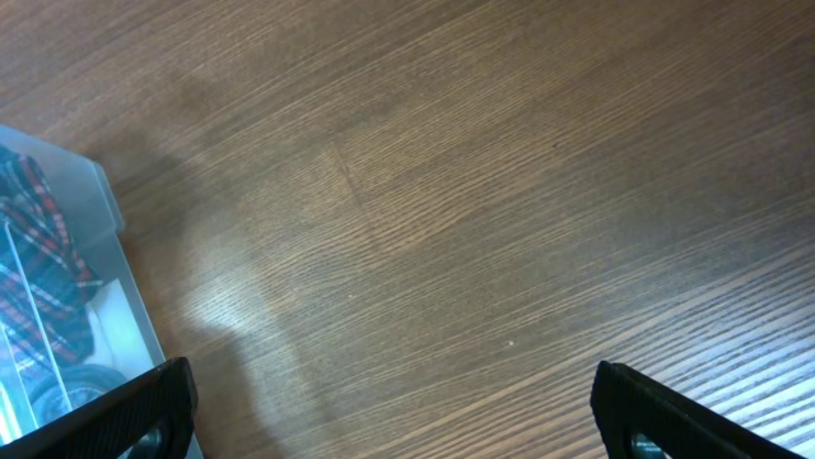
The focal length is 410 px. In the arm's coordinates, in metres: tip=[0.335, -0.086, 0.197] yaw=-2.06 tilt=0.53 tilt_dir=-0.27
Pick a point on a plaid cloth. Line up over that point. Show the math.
Plaid cloth: pixel (64, 282)
Where the gripper would land: (439, 301)
Gap right in the picture ≈ -0.249 m
Gap up in the picture ≈ 0.011 m
Picture right, in the arm's axes = (cos(yaw), sin(yaw)) = (cos(-2.06), sin(-2.06)) = (-0.470, -0.883)
Picture up, in the arm's axes = (-sin(yaw), cos(yaw)) = (0.883, -0.470)
Move = gap right × picture right + gap up × picture up = -0.249 × (-0.470, -0.883) + 0.011 × (0.883, -0.470) = (0.127, 0.215) m
New position = tip + move = (0.335, -0.086) + (0.127, 0.215) = (0.462, 0.129) m
Length of the move = √(0.127² + 0.215²) = 0.250 m
Lined up already (within 0.02 m)? 0.250 ≥ 0.02, so no
